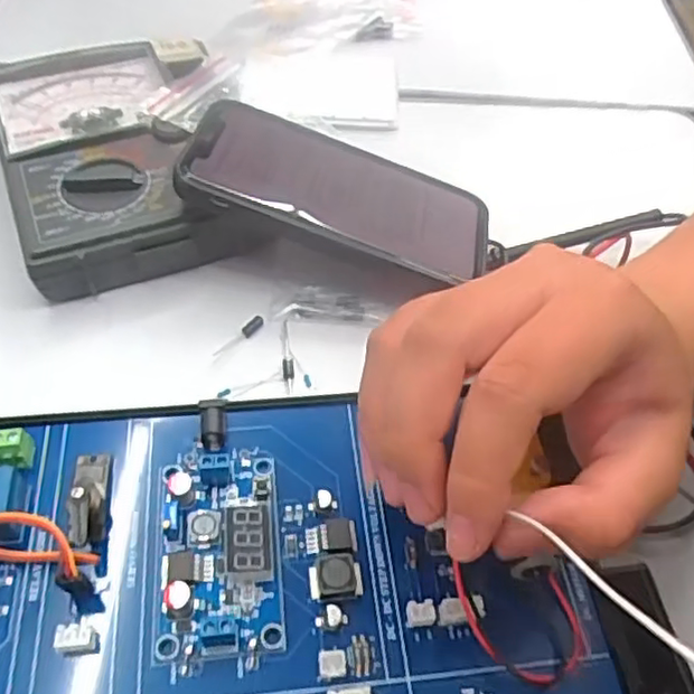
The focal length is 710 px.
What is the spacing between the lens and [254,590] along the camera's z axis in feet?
0.750

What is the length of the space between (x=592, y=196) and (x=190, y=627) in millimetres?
411

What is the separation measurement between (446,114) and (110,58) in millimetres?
204

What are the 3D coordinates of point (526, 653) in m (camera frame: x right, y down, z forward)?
(0.057, 0.096, 0.225)

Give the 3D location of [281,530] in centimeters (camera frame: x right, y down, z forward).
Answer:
(-2.2, 6.2, 24.3)

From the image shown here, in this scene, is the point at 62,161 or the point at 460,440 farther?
the point at 62,161

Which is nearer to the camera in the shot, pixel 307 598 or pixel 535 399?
pixel 535 399

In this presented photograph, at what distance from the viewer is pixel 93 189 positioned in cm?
33.8

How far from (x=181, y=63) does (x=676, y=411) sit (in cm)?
32.9

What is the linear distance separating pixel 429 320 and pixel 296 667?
115mm

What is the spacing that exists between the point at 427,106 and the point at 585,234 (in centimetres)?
14.5

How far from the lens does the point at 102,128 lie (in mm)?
361

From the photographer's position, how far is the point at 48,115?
0.373 m

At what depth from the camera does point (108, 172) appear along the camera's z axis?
1.133 ft

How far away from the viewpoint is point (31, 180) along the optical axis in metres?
0.339

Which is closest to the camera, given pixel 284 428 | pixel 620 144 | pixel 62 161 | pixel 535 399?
pixel 535 399

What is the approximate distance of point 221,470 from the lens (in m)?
0.252

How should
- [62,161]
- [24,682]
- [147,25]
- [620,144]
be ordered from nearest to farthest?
[24,682], [62,161], [620,144], [147,25]

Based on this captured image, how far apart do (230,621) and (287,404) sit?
82mm

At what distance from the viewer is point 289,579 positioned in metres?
0.233

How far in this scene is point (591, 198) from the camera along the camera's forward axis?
50.9cm

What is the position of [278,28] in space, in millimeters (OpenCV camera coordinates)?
(-46, -211, 473)

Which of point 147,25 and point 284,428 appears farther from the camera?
point 147,25
